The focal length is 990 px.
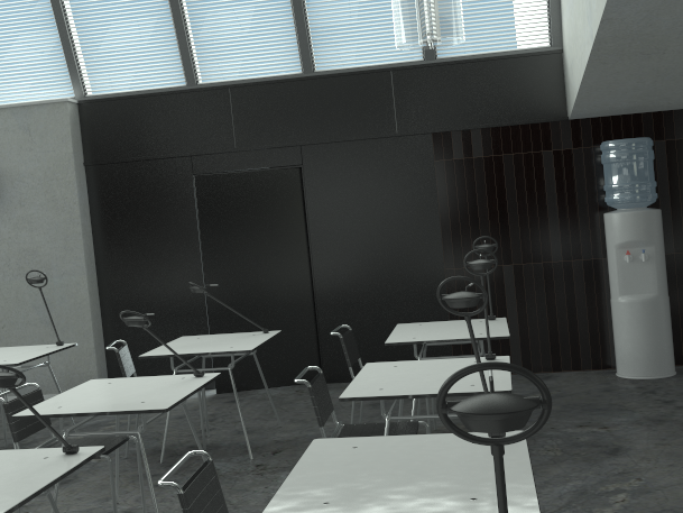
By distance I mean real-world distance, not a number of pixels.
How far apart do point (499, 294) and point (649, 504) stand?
11.8 feet

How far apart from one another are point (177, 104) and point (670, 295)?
424cm

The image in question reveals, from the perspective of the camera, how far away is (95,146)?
8.38 metres

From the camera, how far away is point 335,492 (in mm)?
2714

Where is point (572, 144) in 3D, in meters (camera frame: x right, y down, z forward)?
(1.80, -0.88, 7.85)

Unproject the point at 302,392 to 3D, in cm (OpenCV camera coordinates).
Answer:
(-32, 109, 796)

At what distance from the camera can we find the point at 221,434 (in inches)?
260

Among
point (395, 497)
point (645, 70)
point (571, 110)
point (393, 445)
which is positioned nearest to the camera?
point (395, 497)

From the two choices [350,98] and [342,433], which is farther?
[350,98]

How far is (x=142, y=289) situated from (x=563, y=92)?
3809 mm

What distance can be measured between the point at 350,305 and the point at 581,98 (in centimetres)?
246

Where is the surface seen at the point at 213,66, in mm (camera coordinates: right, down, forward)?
(-1057, -1566, 8176)

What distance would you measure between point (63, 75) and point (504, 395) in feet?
25.1

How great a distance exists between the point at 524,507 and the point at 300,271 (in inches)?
231

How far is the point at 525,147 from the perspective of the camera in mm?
7901

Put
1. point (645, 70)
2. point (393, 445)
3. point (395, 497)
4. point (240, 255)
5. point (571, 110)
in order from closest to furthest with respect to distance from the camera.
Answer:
point (395, 497) < point (393, 445) < point (645, 70) < point (571, 110) < point (240, 255)

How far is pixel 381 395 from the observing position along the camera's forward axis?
4.06 metres

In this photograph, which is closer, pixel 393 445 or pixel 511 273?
pixel 393 445

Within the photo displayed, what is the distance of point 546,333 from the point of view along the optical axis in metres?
7.97

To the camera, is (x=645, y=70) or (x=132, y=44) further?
(x=132, y=44)

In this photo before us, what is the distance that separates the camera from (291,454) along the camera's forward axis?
19.4ft

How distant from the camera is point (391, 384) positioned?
4.30 meters

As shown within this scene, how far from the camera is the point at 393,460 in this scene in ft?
9.86
